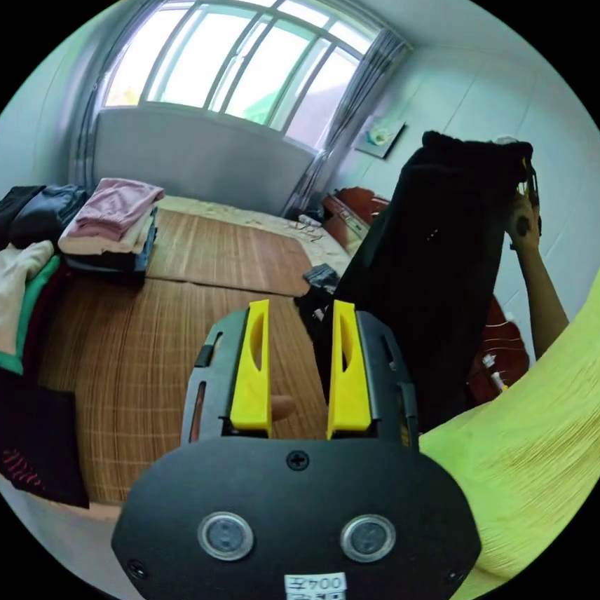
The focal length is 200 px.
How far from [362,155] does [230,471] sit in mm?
2371

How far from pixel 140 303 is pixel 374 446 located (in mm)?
730

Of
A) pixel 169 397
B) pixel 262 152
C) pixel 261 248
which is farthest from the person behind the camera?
pixel 262 152

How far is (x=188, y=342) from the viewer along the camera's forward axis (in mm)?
529

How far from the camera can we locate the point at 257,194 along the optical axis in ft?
6.528

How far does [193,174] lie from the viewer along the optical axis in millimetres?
1557

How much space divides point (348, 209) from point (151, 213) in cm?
151.6

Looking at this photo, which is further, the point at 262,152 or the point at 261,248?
the point at 262,152

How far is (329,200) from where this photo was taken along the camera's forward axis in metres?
1.834

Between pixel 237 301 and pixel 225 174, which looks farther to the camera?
pixel 225 174

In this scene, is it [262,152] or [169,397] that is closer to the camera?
[169,397]

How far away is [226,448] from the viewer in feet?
0.148

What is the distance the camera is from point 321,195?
2215 mm

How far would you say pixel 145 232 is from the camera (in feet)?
1.640

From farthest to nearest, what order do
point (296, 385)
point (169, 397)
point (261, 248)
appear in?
1. point (261, 248)
2. point (296, 385)
3. point (169, 397)

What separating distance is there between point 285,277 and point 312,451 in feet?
3.175

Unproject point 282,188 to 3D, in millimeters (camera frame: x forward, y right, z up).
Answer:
(2043, -195, 1277)

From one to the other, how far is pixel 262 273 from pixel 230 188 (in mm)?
1485

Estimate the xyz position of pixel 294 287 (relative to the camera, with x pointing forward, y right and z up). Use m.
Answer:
(0.974, -0.030, 0.065)

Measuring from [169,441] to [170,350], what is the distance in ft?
0.835

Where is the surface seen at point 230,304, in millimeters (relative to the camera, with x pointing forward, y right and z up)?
(712, -260, -16)

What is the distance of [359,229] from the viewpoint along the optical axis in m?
1.469

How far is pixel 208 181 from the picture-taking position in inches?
66.03
